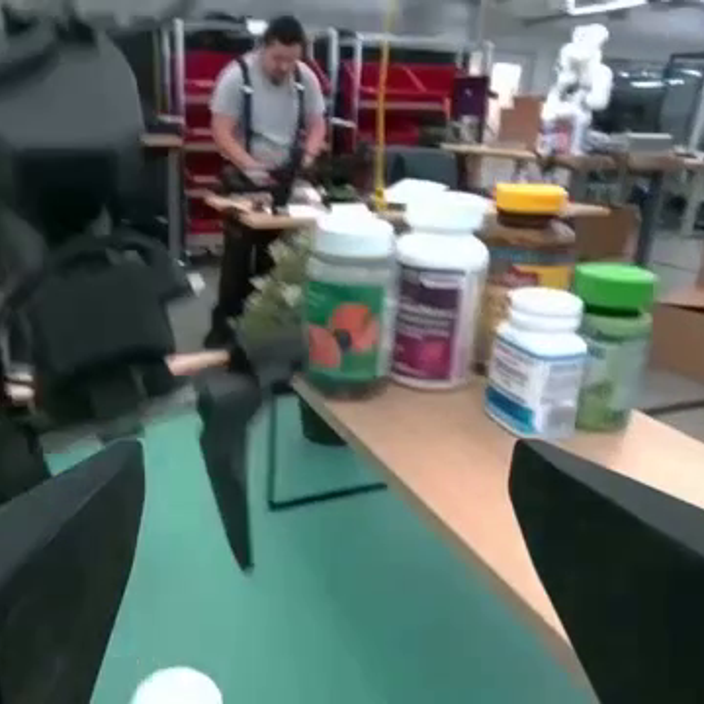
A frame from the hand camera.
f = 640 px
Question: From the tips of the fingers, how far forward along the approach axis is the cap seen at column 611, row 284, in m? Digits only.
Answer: 0.263

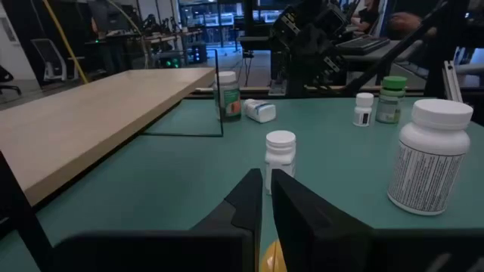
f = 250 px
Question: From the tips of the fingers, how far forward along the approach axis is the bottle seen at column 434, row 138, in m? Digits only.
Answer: 0.141

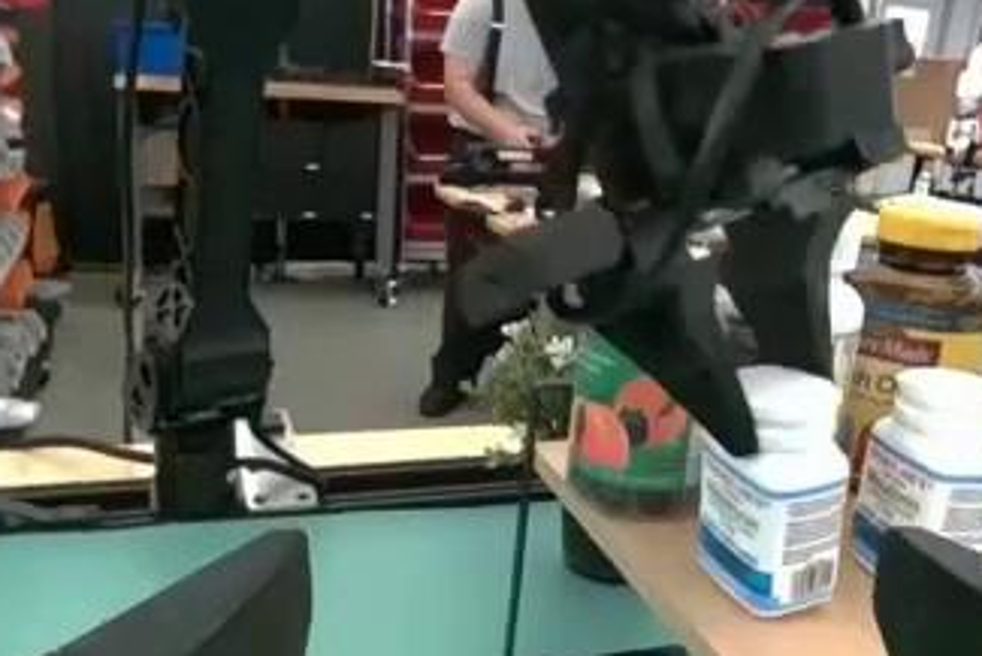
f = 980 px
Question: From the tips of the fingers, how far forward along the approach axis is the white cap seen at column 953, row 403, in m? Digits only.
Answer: 0.241

